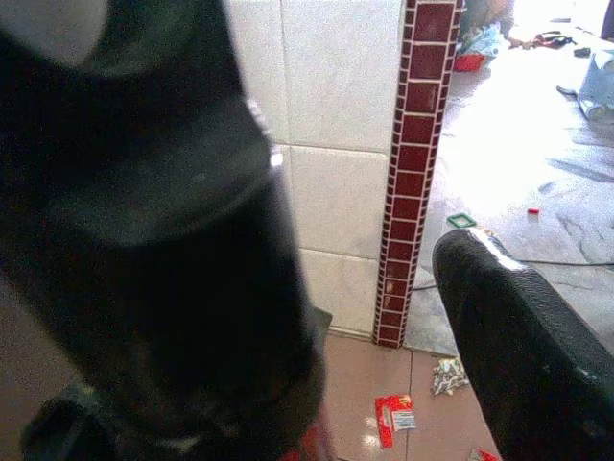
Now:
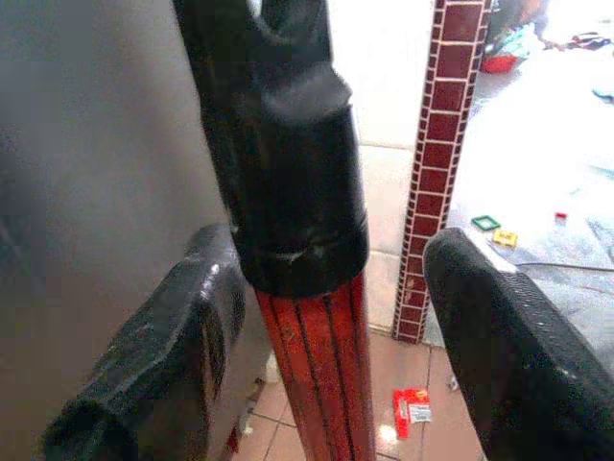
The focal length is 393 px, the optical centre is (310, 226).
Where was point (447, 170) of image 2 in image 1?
[423, 173]
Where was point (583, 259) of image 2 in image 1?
[556, 255]
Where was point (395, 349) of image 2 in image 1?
[376, 354]
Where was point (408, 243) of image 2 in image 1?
[386, 248]
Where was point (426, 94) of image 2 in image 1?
[399, 96]
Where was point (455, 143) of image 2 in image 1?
[430, 146]
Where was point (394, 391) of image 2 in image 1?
[377, 398]
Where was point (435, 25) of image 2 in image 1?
[406, 24]
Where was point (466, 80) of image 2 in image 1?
[440, 81]
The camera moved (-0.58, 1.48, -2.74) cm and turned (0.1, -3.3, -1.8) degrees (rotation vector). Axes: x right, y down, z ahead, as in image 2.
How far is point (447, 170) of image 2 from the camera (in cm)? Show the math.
In image 1: (423, 173)
Lens distortion: small
With the camera's turn undone = (423, 173) rotated by (-0.1, 3.3, 1.8) degrees = (450, 177)
Shift in y = 177 − 170 = 7 px, too small to triangulate
Depth ≈ 67.4 cm
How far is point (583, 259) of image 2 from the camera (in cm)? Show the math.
In image 1: (556, 255)
Lens distortion: small
With the camera's turn undone = (556, 255) rotated by (-0.1, 3.3, 1.8) degrees = (588, 265)
Shift in y = 265 − 259 = 6 px, too small to triangulate
Depth ≈ 116.5 cm
